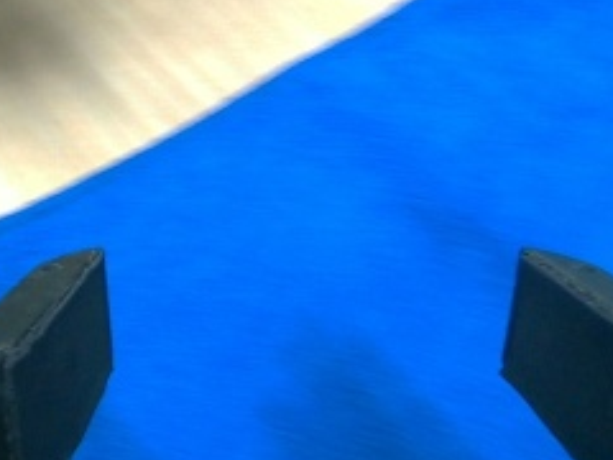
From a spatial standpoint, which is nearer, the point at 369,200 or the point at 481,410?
the point at 481,410

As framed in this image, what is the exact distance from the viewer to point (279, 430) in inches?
5.50

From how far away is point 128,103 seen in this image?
0.644ft

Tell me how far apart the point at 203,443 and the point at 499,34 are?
0.579 ft

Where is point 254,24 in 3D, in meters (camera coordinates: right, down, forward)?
(-0.021, -0.081, 0.219)

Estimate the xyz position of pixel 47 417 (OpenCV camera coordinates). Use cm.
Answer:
(-3.4, 2.5, 6.9)

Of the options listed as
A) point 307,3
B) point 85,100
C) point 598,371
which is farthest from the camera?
point 307,3

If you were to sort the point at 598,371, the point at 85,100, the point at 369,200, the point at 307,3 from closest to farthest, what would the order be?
the point at 598,371, the point at 369,200, the point at 85,100, the point at 307,3

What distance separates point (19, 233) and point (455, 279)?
0.437 feet

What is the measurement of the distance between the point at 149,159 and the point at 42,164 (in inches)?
1.45

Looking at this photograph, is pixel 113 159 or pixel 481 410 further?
pixel 113 159

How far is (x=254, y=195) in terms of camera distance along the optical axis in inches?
6.97

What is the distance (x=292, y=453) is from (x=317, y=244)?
61 mm

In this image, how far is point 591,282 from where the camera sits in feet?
0.283

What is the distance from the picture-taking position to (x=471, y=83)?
202 mm

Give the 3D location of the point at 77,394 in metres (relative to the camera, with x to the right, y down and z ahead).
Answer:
(-0.034, 0.025, 0.080)

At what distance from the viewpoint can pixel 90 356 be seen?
8.5 cm

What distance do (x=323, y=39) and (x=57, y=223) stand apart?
4.71 inches

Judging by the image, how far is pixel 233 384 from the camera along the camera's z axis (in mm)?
146

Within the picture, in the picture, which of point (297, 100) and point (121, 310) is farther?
point (297, 100)

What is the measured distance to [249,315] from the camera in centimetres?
15.6

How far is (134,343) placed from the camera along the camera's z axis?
0.495 feet

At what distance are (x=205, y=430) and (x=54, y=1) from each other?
0.613 ft
